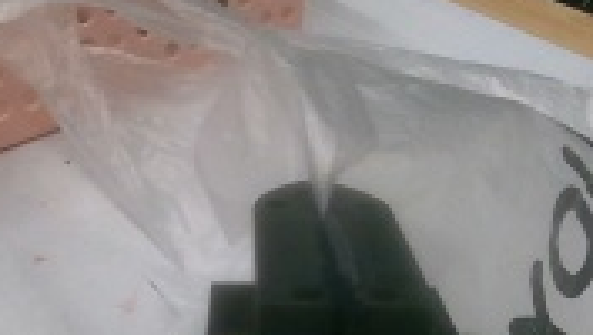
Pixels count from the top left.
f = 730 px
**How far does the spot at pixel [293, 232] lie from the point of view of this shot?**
3.8 inches

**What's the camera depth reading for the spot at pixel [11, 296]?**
9.9 inches

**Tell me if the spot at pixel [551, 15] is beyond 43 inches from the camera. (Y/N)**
N

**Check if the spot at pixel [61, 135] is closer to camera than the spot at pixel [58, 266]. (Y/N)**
N

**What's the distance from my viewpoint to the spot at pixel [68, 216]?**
11.4 inches

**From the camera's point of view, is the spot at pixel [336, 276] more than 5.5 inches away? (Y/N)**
N

